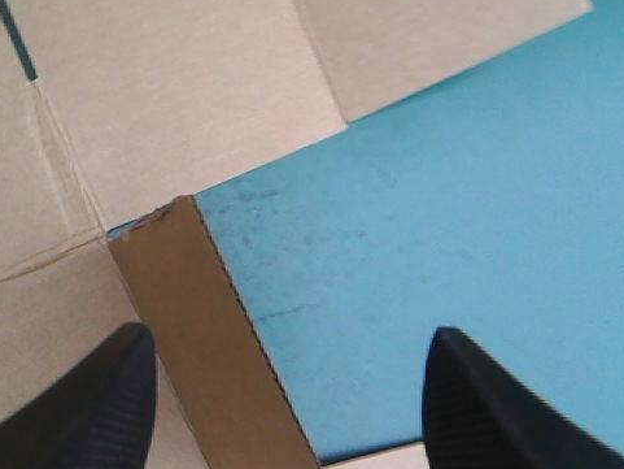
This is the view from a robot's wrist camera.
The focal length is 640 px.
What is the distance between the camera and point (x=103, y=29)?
Estimated at 23.2cm.
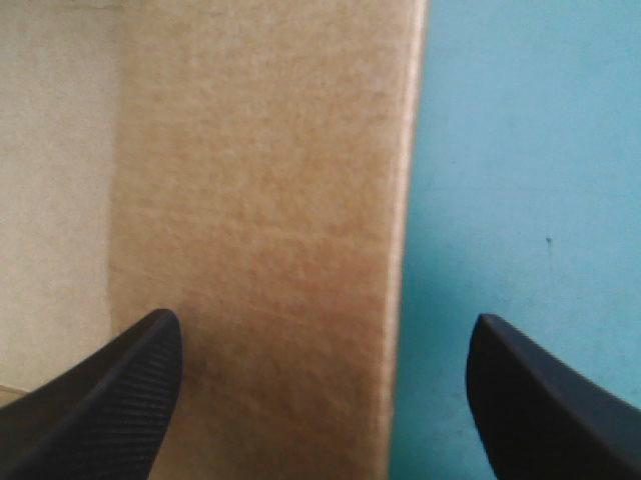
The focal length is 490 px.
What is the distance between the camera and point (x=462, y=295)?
Estimated at 19.5cm.
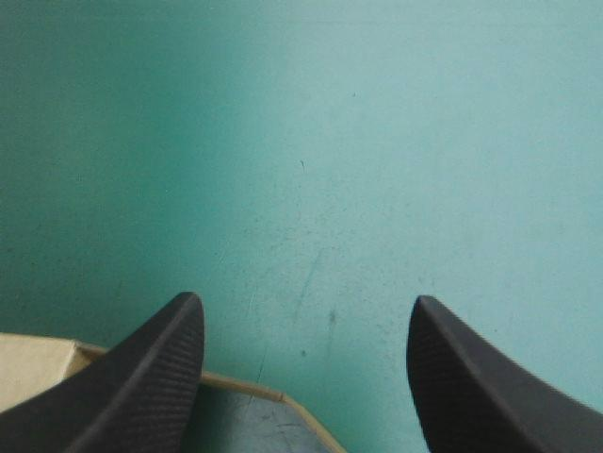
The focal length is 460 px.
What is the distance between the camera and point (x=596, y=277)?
Estimated at 38.9cm.
